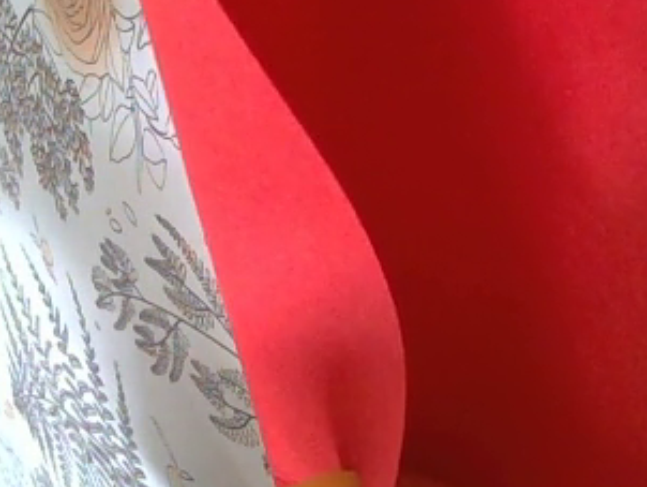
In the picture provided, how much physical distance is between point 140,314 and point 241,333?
6.1 cm

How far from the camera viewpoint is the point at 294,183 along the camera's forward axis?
0.289 ft

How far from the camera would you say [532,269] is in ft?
0.222

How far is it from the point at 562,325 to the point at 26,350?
0.783ft

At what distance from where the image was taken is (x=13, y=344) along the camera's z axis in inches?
11.58

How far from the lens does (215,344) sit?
13.5cm

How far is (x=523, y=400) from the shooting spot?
7.3cm

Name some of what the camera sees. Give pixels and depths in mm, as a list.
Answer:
- paper [633,65]: 54 mm

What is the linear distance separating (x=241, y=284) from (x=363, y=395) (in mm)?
24

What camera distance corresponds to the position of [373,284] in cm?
8.1

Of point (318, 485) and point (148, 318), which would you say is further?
point (148, 318)

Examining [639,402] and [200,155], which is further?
[200,155]

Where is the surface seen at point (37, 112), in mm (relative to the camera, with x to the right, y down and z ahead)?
(-64, -29, 188)

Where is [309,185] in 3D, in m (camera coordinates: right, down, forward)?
(-0.001, -0.006, 0.086)

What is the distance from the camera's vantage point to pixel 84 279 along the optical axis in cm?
19.2

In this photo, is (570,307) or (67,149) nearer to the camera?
(570,307)

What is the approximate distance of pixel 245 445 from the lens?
0.136 metres

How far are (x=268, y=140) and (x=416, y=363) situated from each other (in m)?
0.028
